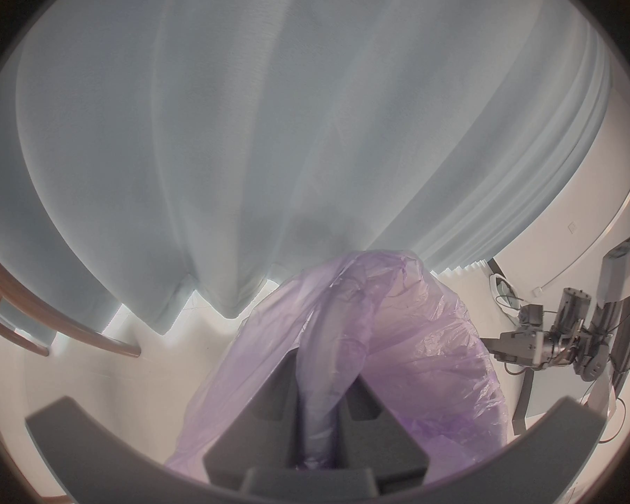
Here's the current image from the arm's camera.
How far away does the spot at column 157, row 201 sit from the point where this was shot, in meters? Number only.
0.191
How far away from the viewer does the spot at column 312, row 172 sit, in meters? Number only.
0.267
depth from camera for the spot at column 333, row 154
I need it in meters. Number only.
0.241
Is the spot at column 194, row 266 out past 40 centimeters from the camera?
No.
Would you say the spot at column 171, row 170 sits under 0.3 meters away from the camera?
Yes.
